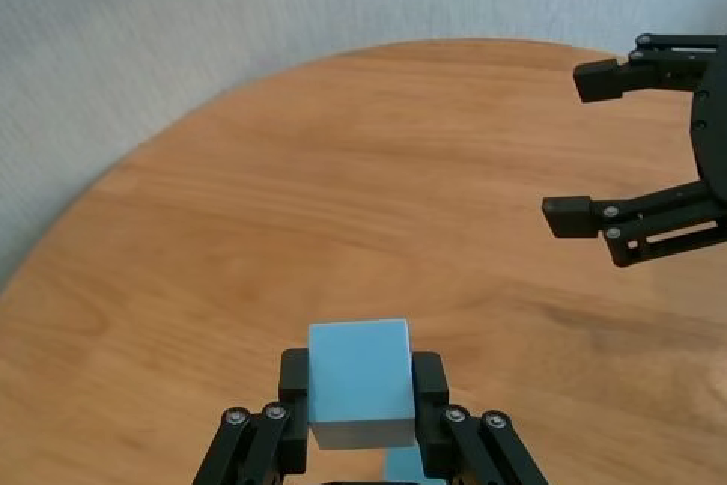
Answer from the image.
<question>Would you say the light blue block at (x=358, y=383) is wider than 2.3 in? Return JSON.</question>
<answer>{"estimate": false}</answer>
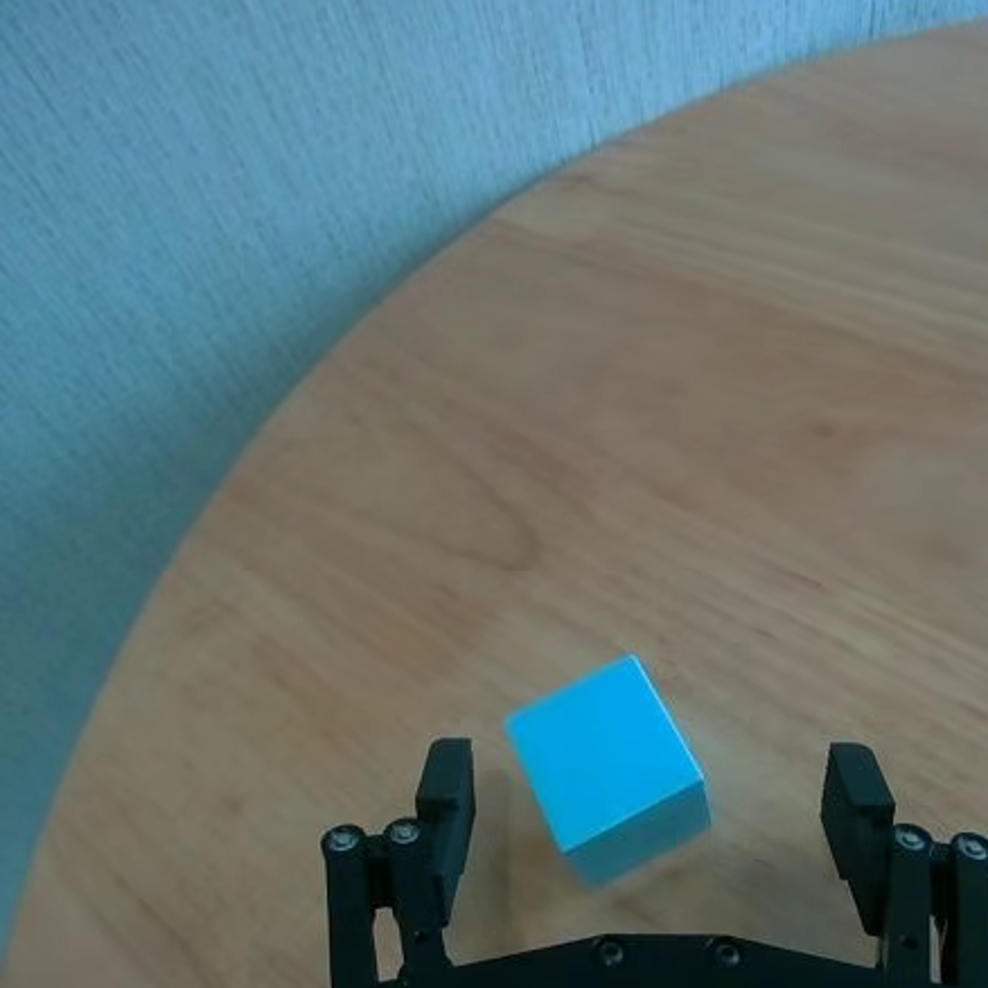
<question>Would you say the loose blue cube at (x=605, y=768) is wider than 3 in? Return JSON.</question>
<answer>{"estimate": false}</answer>
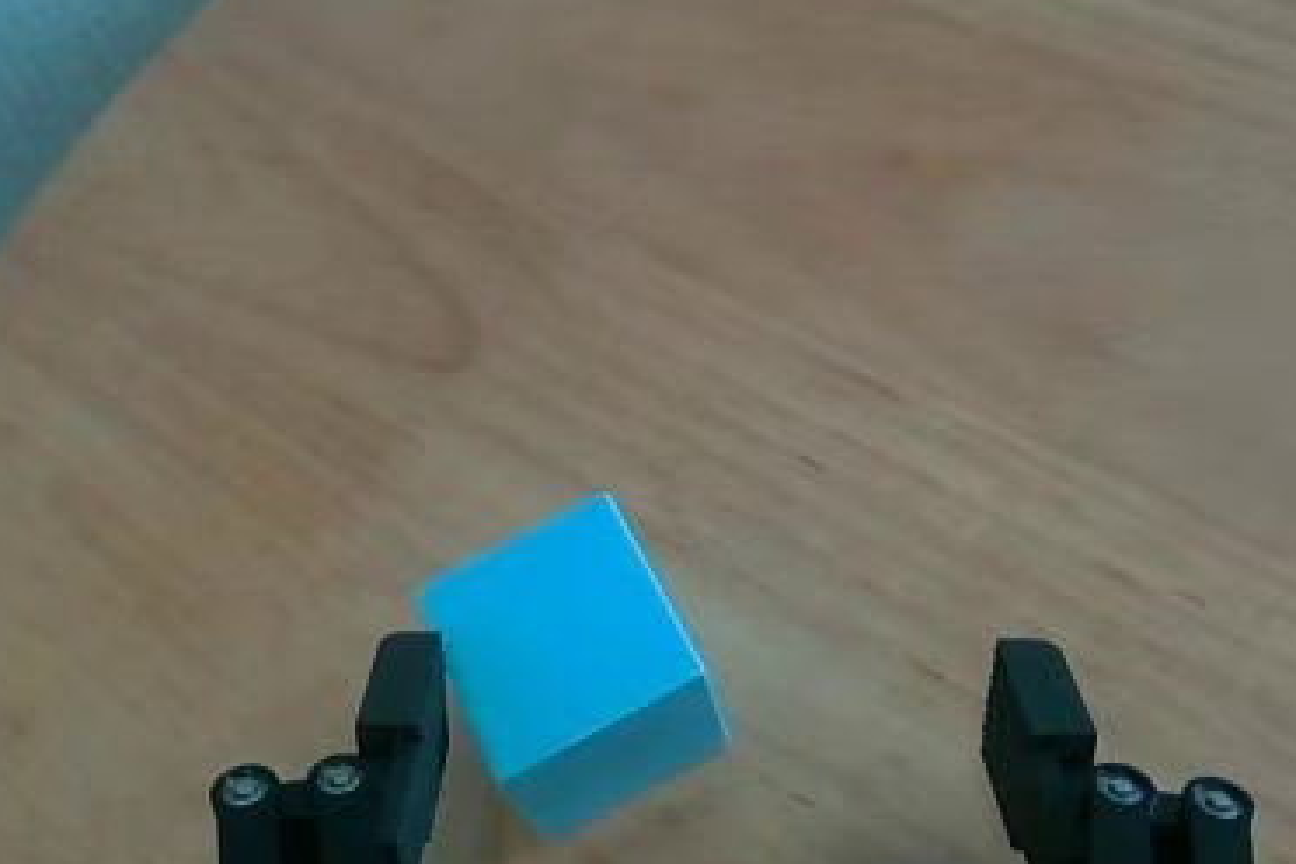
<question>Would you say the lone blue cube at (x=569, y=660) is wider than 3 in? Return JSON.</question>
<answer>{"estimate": false}</answer>
